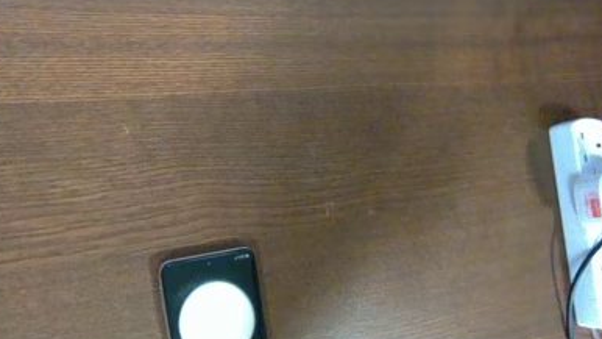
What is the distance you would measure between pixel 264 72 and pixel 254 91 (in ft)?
0.06

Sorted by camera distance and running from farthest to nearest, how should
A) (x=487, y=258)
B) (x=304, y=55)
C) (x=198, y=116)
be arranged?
1. (x=487, y=258)
2. (x=304, y=55)
3. (x=198, y=116)

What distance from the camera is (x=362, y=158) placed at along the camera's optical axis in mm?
434

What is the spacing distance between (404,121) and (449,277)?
143mm

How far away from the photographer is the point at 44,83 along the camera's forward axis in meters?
0.31

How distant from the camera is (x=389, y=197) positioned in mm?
441

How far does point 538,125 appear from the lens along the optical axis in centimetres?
55.3

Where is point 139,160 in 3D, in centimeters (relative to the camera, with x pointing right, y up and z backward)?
(-11.0, 0.7, -33.7)

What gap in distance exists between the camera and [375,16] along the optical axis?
0.47m

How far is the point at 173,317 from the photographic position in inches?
12.80

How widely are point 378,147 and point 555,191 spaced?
22.4cm

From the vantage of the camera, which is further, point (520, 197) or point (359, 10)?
point (520, 197)

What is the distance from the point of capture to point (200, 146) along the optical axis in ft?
1.19

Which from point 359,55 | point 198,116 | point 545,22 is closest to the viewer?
point 198,116

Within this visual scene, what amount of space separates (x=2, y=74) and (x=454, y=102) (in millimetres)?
381

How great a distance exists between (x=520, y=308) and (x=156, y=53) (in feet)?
1.32

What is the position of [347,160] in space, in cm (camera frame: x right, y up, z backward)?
(3.6, 0.7, -42.6)

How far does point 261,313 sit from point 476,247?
0.745 feet

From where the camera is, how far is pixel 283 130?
1.308ft

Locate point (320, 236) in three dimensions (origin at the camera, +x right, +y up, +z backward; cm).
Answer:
(1.4, -5.3, -40.1)

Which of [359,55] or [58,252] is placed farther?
[359,55]

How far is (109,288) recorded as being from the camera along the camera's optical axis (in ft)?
1.03

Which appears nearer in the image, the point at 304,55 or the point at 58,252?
the point at 58,252
